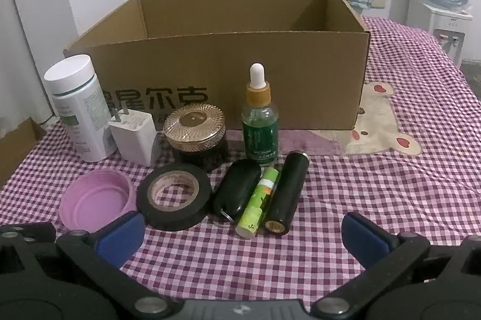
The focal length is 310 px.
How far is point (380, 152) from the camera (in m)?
0.30
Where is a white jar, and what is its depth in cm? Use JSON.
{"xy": [73, 83], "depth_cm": 25.6}
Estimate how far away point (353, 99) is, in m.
0.30
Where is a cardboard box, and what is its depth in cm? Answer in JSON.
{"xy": [165, 51], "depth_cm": 29.0}
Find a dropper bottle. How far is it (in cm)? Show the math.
Location: (259, 113)
Opposite edges: (242, 113), (278, 113)
Size in the image = 278 − 242 = 36 px
Real size ≈ 3.4 cm
Depth = focal length × real size / size in the image = 310 × 3.4 / 36 = 29.3 cm
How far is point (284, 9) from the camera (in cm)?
42.8
